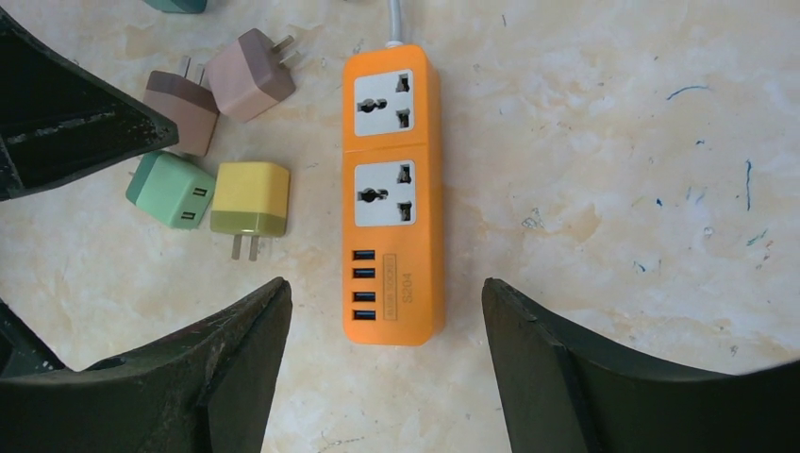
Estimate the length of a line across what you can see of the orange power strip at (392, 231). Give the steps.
Physical size ≈ 15.7 cm
Edge pixels: (390, 48), (394, 345)
Apparent size = sqrt((394 - 390)^2 + (345 - 48)^2) = 297 px
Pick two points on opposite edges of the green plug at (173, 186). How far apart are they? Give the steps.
Physical size ≈ 4.2 cm
Edge pixels: (156, 218), (186, 162)
Apparent size = sqrt((186 - 156)^2 + (218 - 162)^2) = 64 px
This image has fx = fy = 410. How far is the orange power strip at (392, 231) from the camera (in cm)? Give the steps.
Distance = focal length * physical size / apparent size = 410 * 15.7 / 297 = 21.7 cm
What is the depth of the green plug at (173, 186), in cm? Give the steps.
Distance = focal length * physical size / apparent size = 410 * 4.2 / 64 = 26.9 cm
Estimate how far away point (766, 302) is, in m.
0.19
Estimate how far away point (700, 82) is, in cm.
20.4
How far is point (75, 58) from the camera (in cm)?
33.6
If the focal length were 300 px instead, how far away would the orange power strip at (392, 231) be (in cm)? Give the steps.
Distance = focal length * physical size / apparent size = 300 * 15.7 / 297 = 15.9 cm
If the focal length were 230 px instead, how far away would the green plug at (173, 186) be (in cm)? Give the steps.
Distance = focal length * physical size / apparent size = 230 * 4.2 / 64 = 15.1 cm
